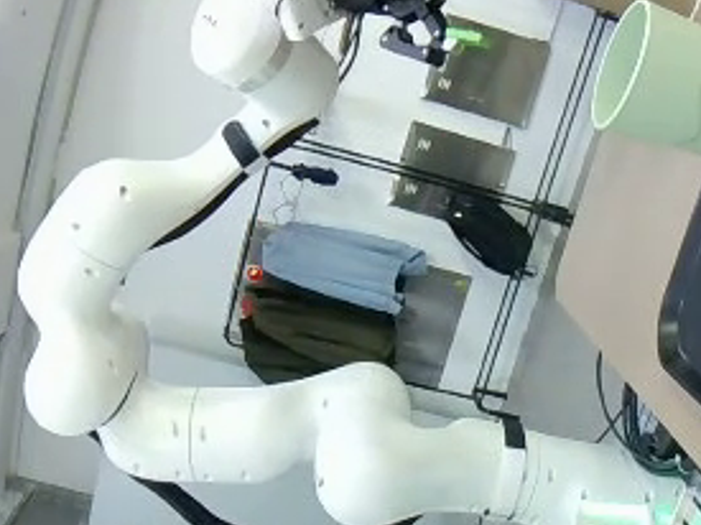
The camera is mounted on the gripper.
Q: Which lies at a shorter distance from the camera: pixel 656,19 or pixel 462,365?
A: pixel 656,19
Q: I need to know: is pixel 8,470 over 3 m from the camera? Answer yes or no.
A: Yes.
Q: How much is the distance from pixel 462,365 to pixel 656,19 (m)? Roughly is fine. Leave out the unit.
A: 4.0
